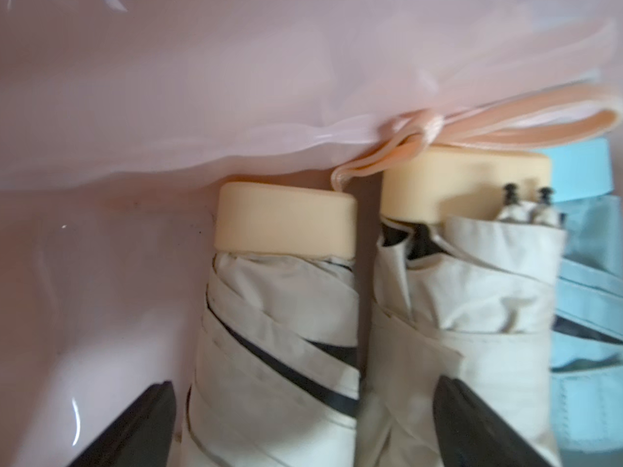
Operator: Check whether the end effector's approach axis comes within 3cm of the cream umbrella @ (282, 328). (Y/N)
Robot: Y.
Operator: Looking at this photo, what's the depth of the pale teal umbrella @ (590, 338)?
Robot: 13.0cm.
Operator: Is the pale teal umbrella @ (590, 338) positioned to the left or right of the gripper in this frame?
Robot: Right.
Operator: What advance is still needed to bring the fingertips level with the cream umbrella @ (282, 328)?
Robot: 1.6cm.
